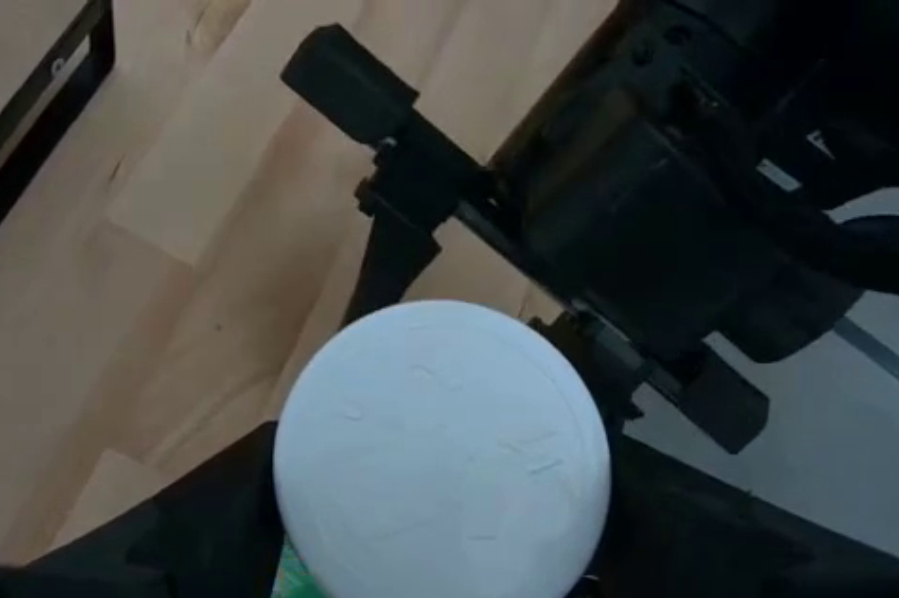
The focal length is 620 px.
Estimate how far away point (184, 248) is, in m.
0.255
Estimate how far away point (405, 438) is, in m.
0.088
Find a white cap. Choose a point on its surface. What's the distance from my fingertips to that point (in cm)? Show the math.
Where the fingertips would meet: pixel (436, 453), depth ≈ 11.0 cm
White cap: pixel (441, 472), depth ≈ 8.6 cm
Ahead = object depth - fingertip depth = 8.6 - 11.0 = -2.4 cm
Right of the fingertips ≈ -0.1 cm
Down from the fingertips ≈ -0.1 cm
Total distance = sqrt(ahead^2 + right^2 + down^2) = sqrt((-2.4)^2 + (-0.1)^2 + (-0.1)^2) = 2.4 cm
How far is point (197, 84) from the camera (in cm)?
27.2
